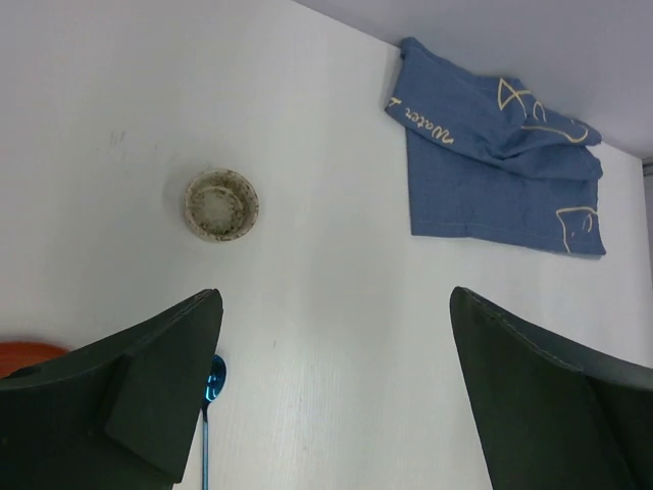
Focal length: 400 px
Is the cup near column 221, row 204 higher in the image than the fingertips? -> yep
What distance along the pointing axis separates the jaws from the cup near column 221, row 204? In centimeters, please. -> 22.0cm
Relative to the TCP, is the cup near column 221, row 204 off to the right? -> nope
